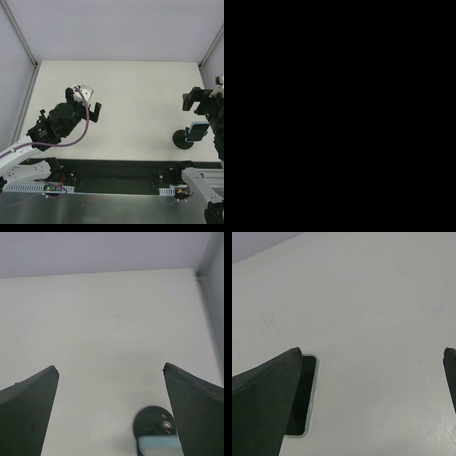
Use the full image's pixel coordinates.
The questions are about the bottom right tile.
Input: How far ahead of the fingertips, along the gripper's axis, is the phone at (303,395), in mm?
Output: approx. 98 millimetres
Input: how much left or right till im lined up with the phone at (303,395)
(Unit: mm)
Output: left 130 millimetres
